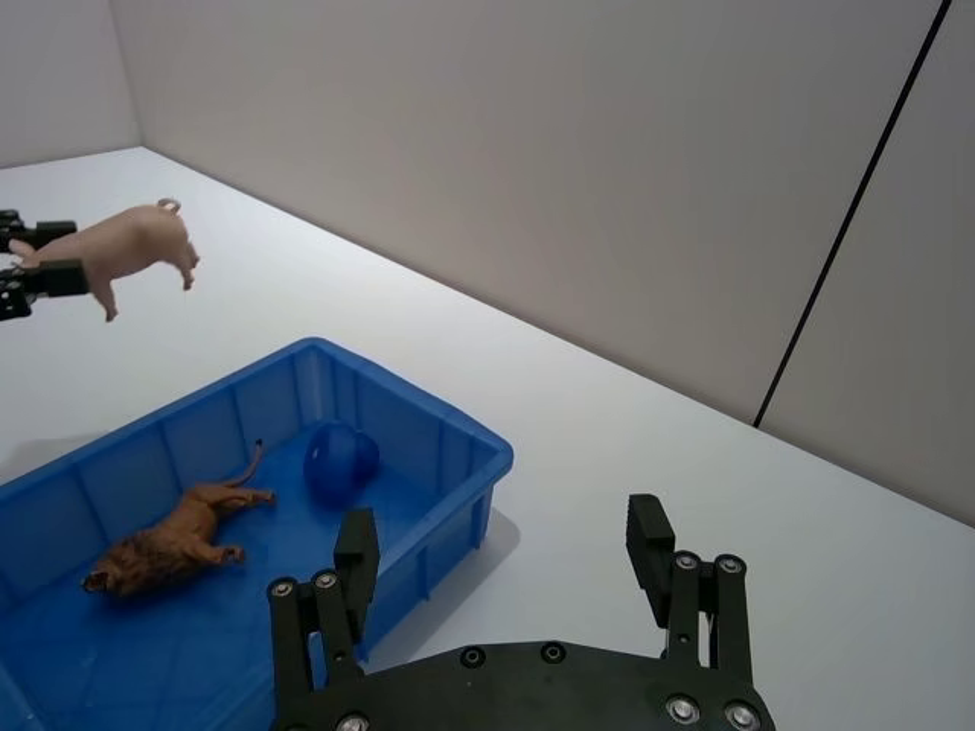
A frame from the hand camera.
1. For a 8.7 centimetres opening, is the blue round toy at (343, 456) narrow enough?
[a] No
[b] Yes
b
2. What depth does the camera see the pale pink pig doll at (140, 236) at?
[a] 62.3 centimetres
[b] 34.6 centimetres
b
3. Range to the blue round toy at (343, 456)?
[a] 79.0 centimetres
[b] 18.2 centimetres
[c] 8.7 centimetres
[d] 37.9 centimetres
d
